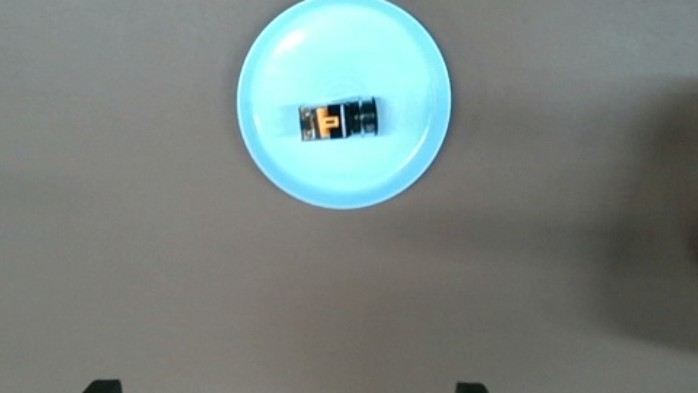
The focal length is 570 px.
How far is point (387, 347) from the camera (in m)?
0.569
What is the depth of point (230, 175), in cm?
53.0
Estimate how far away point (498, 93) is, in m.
0.506
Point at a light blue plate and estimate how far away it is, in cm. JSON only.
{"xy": [338, 47], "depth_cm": 49.4}
